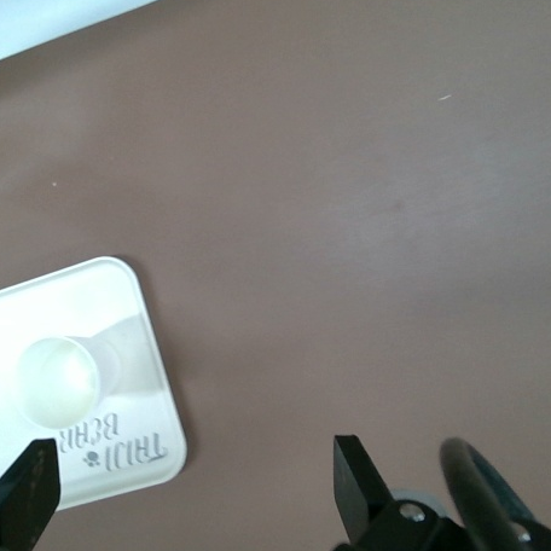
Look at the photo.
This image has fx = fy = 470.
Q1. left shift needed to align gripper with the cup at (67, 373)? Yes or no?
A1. Yes

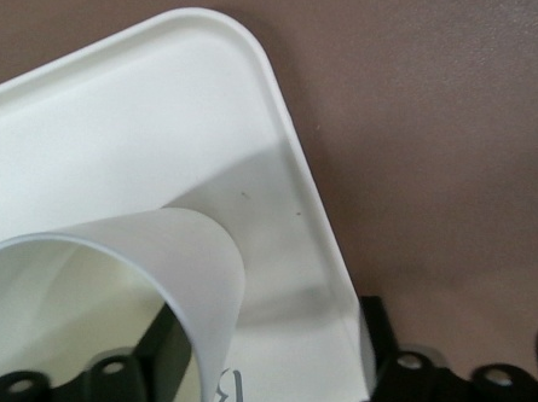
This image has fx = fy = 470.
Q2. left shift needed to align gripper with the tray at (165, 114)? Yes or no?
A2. Yes

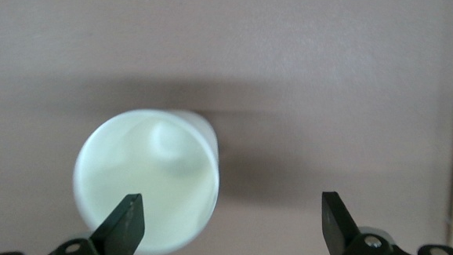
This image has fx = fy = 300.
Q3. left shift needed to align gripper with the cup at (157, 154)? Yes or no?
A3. Yes

